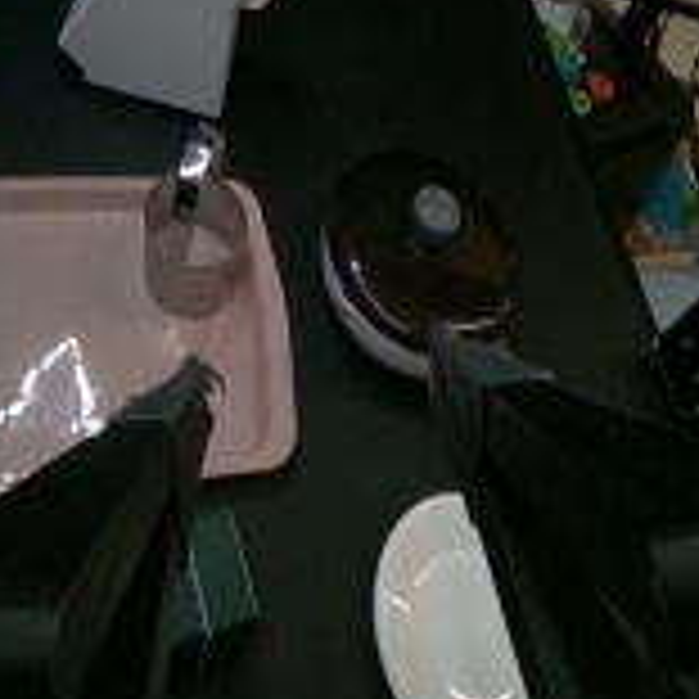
(1) Does the point at (358, 696) sit beyond the 39 cm mark from the camera?
Solution: no
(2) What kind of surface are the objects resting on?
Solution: A dark, black tabletop
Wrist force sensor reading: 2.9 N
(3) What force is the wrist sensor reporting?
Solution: The wrist sensor is reporting 2.9 N.
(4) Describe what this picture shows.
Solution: A gripper's two dark fingers reach over a black table holding a pink tray with a cup on it, a pot with a dark lid, a white dish, a green box-like object and a pale angular object.
(5) What is the distance between the camera and the point near (196, 227)? Report lengths in centimetres. Leave out the unit.
Solution: 33
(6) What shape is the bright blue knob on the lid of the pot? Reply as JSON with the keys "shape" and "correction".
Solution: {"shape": "round", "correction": "The knob is grey, not bright blue."}
